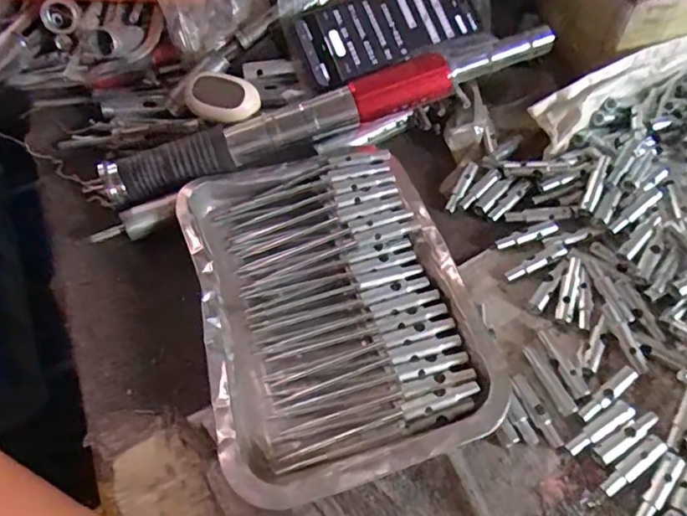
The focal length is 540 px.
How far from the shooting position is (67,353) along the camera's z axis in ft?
1.92

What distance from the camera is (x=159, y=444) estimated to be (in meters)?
0.35

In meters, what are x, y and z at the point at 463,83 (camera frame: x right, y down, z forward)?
(0.108, -0.158, 0.488)

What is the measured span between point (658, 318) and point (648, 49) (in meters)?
0.24

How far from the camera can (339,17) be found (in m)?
0.49

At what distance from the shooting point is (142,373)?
381 millimetres

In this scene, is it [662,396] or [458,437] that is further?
[662,396]

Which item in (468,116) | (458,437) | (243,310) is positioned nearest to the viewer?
(458,437)

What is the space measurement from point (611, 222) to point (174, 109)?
0.39 metres

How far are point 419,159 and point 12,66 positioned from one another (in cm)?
37.2

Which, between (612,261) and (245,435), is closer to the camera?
(245,435)

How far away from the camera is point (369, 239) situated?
0.41 metres

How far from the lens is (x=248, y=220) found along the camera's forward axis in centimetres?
43.1

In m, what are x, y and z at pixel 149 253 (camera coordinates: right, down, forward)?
(-0.158, -0.004, 0.439)

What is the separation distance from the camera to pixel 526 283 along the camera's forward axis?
0.41 metres

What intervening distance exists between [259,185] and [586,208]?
260mm

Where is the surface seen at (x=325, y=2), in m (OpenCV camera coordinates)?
(-0.017, -0.239, 0.503)

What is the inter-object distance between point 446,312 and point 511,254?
84mm

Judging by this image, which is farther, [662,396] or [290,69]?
[290,69]

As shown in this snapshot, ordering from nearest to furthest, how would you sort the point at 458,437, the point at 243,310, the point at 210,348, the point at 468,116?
the point at 458,437
the point at 210,348
the point at 243,310
the point at 468,116

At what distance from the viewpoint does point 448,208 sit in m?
0.45

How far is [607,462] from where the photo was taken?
0.34 meters

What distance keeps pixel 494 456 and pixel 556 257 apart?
0.16 meters
